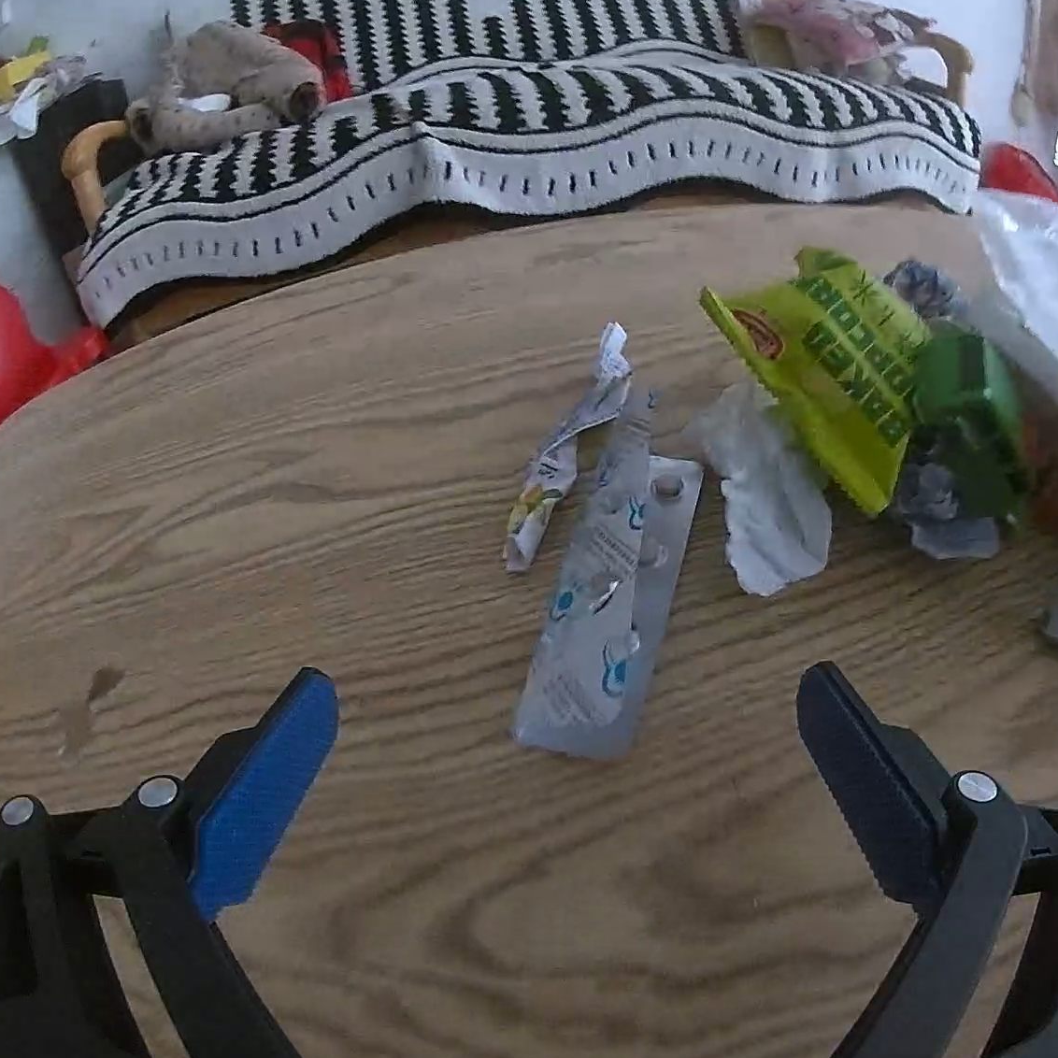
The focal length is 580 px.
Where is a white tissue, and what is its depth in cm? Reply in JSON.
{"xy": [770, 493], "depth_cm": 15.8}
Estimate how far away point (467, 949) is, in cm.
10.5
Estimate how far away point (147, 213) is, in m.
0.620
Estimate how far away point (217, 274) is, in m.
0.704
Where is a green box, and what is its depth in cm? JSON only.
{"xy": [971, 418], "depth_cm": 12.7}
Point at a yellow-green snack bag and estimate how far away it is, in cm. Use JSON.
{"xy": [826, 371], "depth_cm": 14.5}
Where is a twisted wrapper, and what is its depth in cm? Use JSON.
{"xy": [560, 464], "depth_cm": 20.1}
